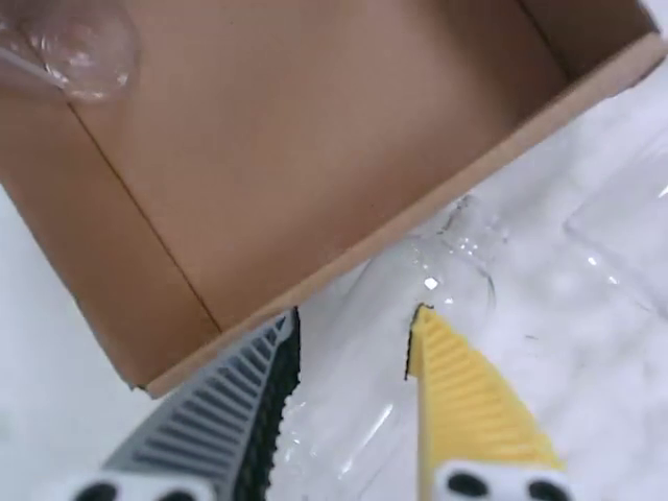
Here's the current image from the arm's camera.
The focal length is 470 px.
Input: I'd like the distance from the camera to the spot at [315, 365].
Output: It's about 0.173 m away.
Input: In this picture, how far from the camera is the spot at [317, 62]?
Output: Approximately 0.174 m.
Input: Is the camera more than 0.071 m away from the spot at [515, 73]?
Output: Yes
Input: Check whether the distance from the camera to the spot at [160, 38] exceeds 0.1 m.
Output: Yes
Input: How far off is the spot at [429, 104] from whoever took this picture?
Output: 0.164 m from the camera.
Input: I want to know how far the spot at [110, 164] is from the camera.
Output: I'd say 0.194 m.
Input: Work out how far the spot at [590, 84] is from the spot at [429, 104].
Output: Straight line: 0.069 m.
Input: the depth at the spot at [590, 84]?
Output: The spot at [590, 84] sits about 0.100 m away.
